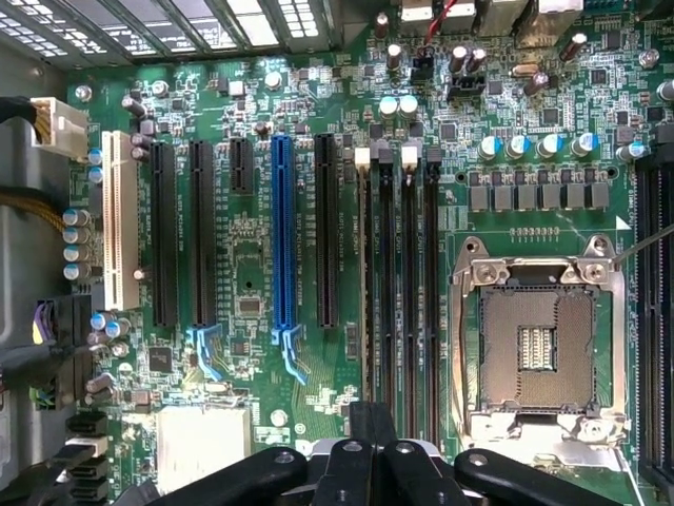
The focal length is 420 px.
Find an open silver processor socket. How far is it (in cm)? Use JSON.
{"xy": [536, 349], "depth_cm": 18.9}
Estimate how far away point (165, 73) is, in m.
0.208
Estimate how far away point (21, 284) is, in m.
0.194
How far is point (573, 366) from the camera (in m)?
0.187
